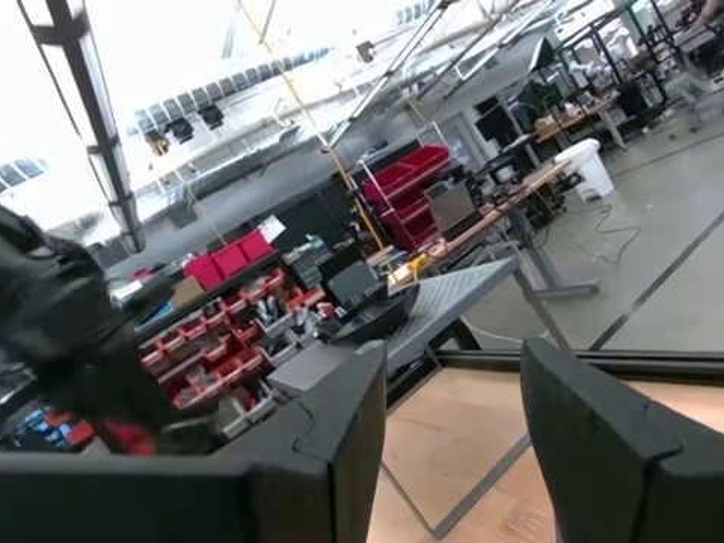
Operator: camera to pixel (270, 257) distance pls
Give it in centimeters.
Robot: Around 237.0cm.
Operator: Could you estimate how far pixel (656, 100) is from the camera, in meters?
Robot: Around 4.732m.
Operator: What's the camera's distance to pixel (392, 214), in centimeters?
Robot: Around 462.9cm.
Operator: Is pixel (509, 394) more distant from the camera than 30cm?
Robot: Yes.
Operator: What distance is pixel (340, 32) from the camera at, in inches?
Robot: Around 172.6in.
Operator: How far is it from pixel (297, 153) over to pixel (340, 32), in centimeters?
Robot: Around 113.3cm.
